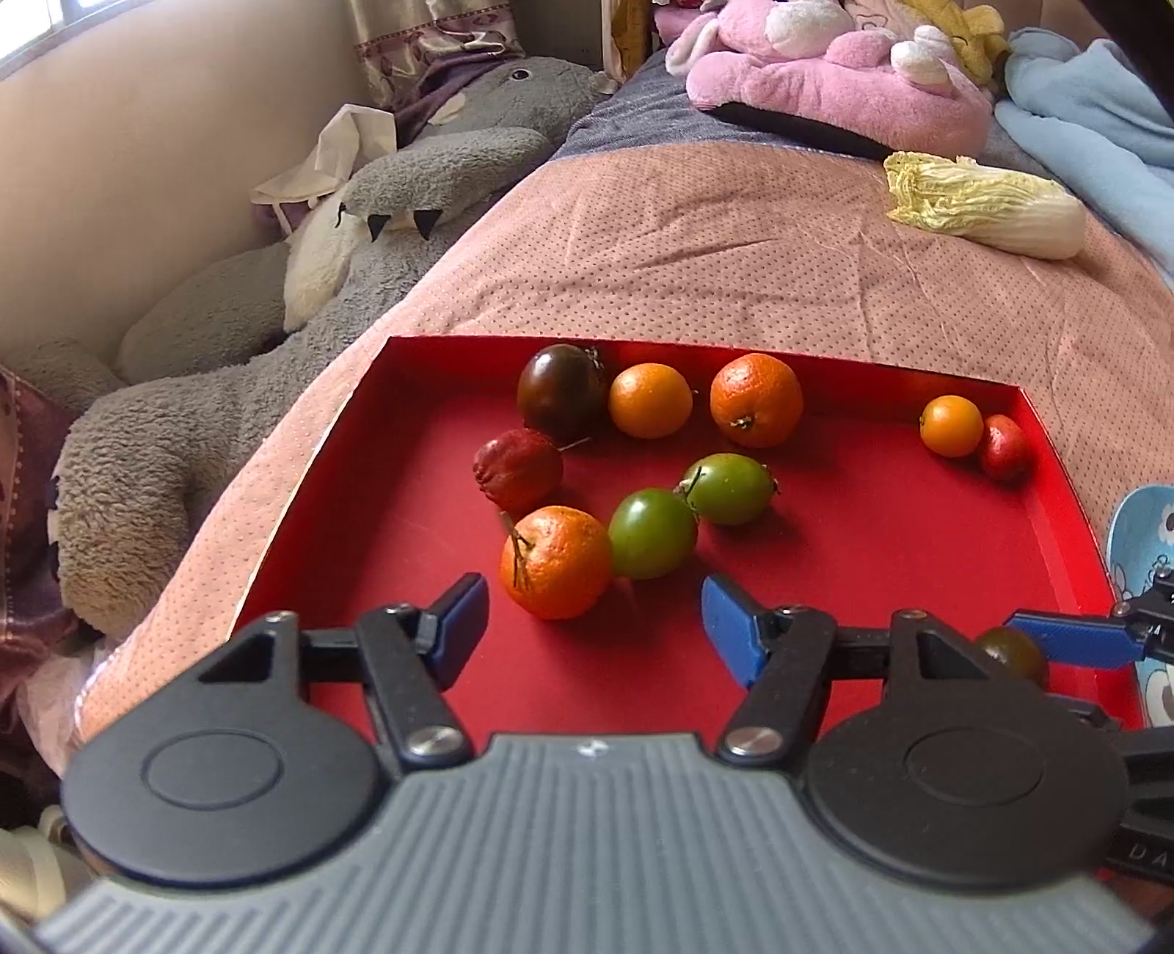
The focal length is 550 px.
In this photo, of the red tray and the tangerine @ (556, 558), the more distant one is the red tray.
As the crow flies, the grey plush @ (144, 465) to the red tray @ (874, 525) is 65 centimeters.
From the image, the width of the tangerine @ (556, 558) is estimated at 4 centimeters.
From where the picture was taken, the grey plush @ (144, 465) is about 44 centimeters away.
